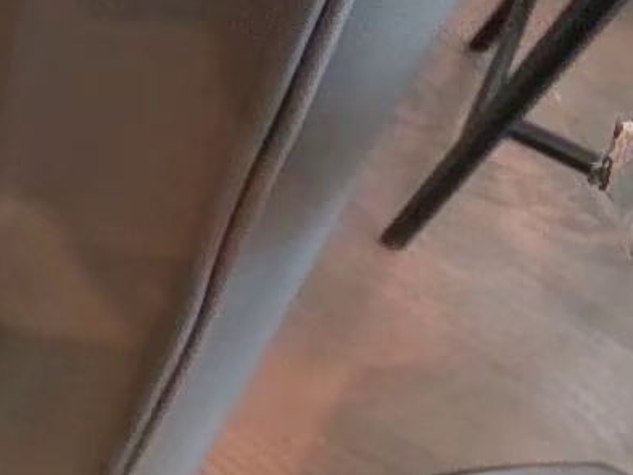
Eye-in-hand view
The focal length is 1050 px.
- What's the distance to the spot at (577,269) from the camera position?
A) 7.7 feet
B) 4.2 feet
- B)
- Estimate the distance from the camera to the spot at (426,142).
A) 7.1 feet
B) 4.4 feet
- B)
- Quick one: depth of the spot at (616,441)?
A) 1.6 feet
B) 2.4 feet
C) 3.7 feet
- C)
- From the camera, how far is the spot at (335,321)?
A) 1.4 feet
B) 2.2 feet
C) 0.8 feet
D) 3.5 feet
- D)
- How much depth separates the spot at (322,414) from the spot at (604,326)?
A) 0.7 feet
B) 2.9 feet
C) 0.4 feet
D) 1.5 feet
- A)
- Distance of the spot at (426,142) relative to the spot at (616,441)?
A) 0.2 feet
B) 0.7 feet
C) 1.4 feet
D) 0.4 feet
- C)
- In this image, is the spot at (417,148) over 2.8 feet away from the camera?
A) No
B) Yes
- B)
